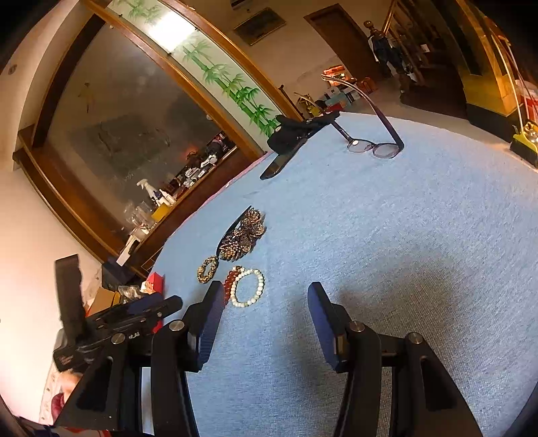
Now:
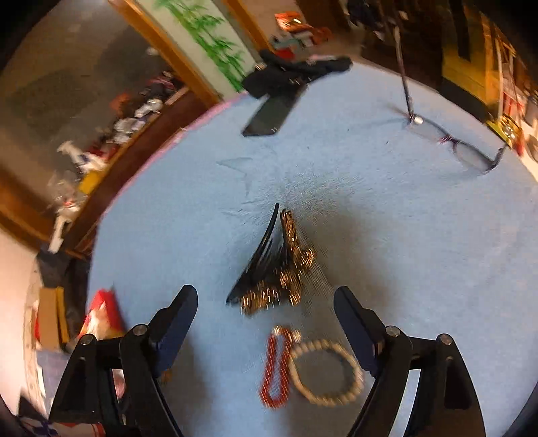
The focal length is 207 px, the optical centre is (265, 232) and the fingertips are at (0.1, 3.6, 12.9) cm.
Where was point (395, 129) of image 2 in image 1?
[338, 155]
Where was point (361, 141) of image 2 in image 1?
[316, 168]
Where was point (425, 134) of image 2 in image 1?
[357, 150]
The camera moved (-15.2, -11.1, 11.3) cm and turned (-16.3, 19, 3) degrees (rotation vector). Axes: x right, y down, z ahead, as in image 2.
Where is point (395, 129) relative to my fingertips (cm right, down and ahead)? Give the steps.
Match in image 1: (338, 155)
Lens distortion: too large to triangulate
Depth by eye ≈ 20.1 cm
Right of the camera ≈ 16.6 cm
Down from the camera ≈ -13.0 cm
Offset = (right, down, depth) − fingertips = (16.6, -13.0, 20.1) − (0.1, 3.6, 12.9) = (16.5, -16.6, 7.2) cm
If I closed now, would that point be between the fingertips? no
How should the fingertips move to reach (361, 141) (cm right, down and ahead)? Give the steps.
Match in image 1: (316, 168)
Lens distortion: too large to triangulate
Depth by eye ≈ 21.8 cm
Right of the camera ≈ 11.9 cm
Down from the camera ≈ -11.3 cm
Offset = (right, down, depth) − fingertips = (11.9, -11.3, 21.8) − (0.1, 3.6, 12.9) = (11.8, -14.9, 8.9) cm
If I closed now, would that point be between the fingertips? no
